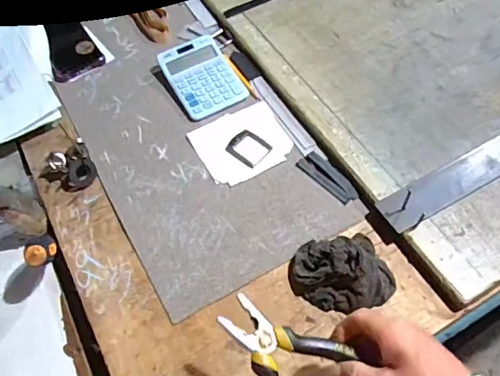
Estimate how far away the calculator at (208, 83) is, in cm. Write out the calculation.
Endpoints: (183, 43), (223, 110)
Real span ≈ 12.0 cm
Apparent span = √((223 - 183)² + (110 - 43)²) = 78 px
Focal length ≈ 480 px
Depth = focal length · real span / apparent span = 480 · 12.0 / 78 = 73.8 cm
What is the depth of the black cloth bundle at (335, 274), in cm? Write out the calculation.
Endpoints: (287, 275), (394, 275)
Real span ≈ 12.3 cm
Apparent span = 394 - 287 = 107 px
Depth = focal length · real span / apparent span = 480 · 12.3 / 107 = 55.2 cm
